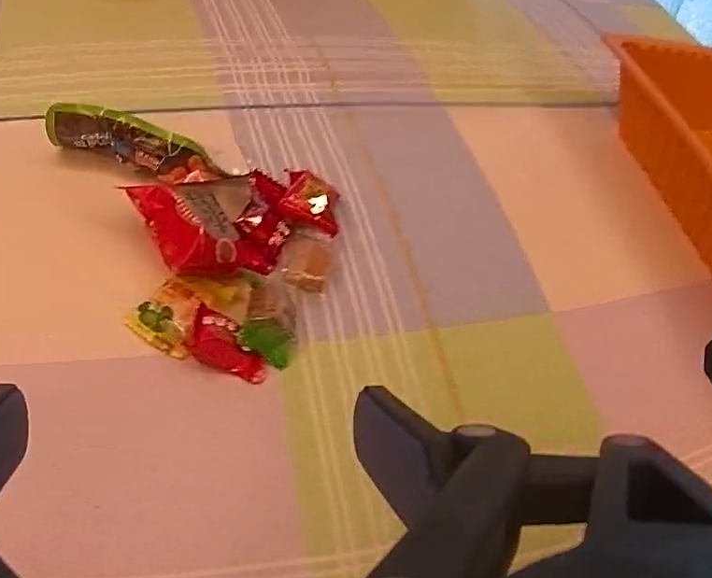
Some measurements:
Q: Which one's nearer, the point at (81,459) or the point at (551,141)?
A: point at (81,459)
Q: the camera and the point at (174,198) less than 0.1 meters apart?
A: nope
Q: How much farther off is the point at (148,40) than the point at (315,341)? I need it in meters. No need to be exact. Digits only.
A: 0.13
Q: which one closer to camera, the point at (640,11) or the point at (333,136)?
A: point at (333,136)
